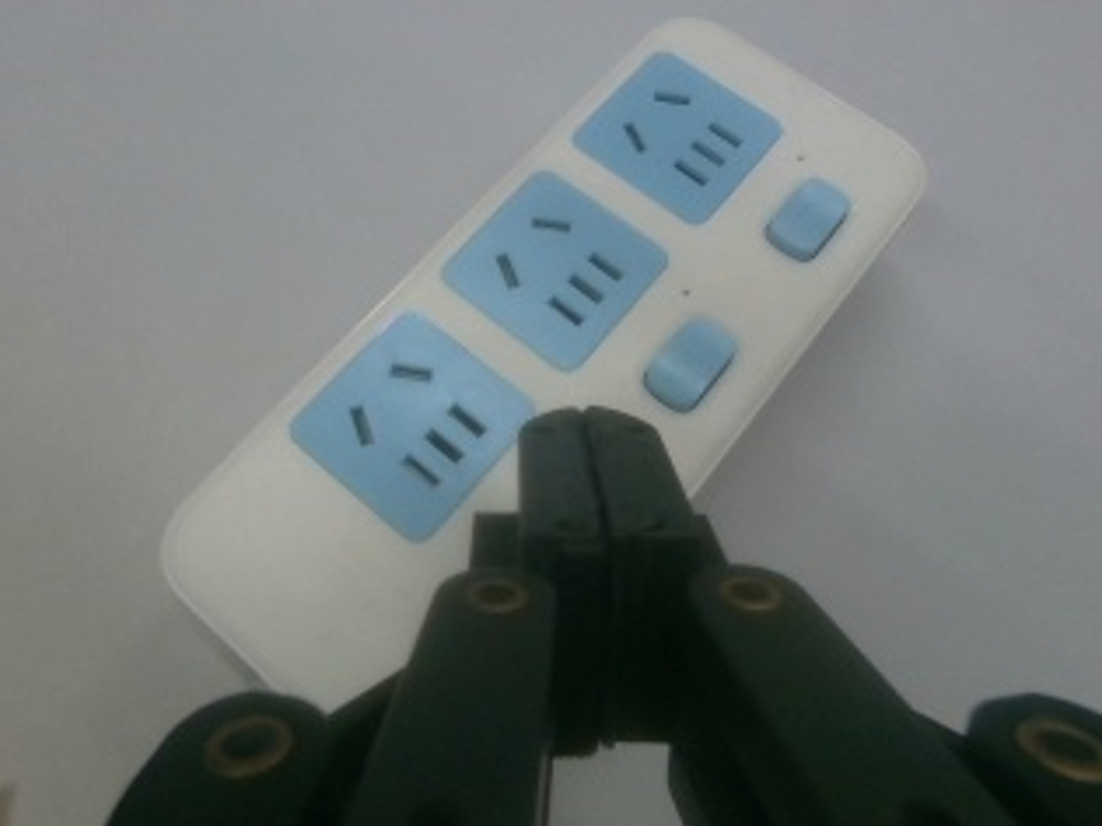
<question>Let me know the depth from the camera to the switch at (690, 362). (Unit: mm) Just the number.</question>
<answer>144</answer>
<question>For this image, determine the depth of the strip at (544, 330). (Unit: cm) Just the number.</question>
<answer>14.8</answer>
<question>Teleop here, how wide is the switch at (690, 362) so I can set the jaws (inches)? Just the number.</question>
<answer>0.5</answer>
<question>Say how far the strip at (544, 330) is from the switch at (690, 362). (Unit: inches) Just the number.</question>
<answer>1.1</answer>
